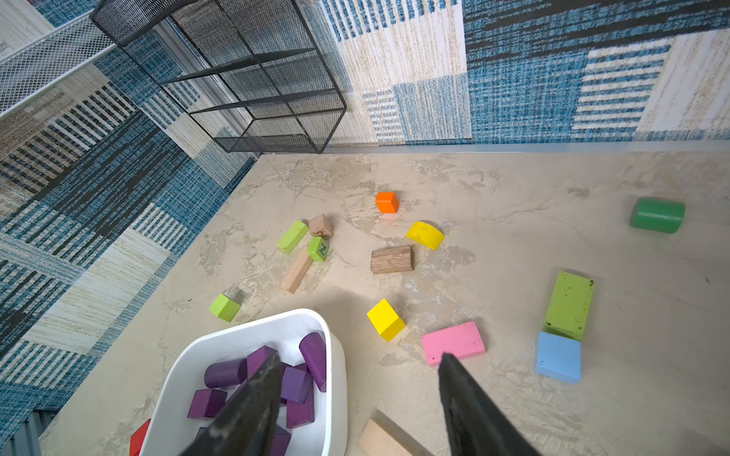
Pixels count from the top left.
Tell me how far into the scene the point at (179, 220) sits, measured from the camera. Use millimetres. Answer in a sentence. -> From where the picture was taken, the point at (179, 220) is about 690 mm away.
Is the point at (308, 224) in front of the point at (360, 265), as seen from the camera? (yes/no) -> No
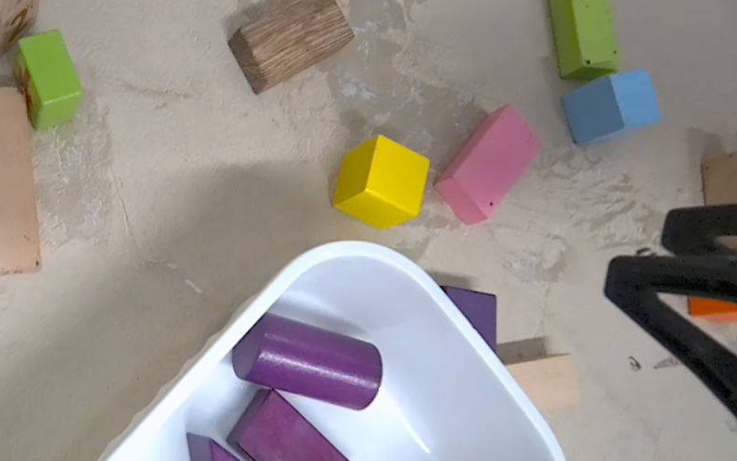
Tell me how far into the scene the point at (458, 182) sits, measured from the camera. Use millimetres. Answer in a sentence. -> From where the picture was taken, the point at (458, 182) is about 350 mm away.
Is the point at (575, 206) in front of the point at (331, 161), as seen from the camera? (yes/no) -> No
